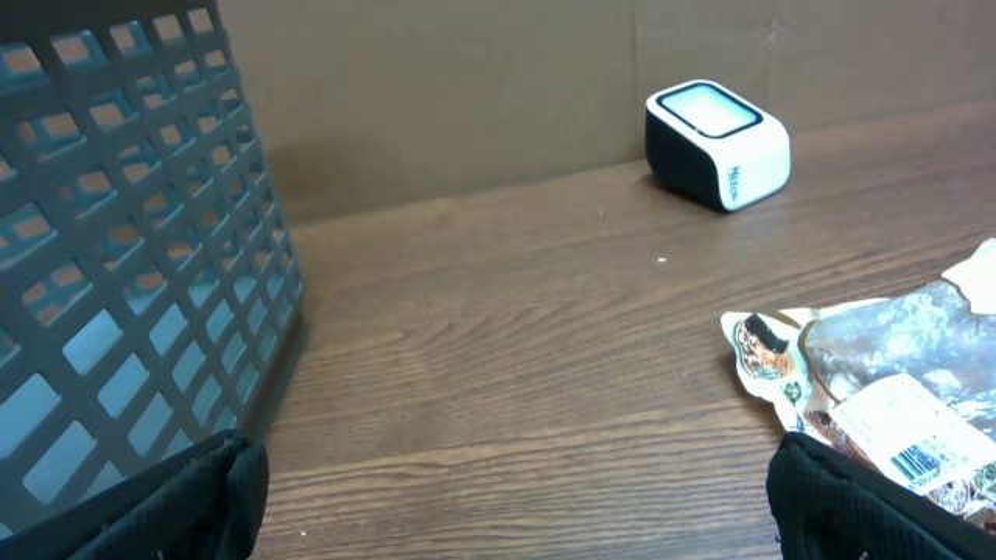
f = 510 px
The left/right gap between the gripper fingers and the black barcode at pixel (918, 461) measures 179 mm to the right.
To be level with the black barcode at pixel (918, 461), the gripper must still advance 87 mm.
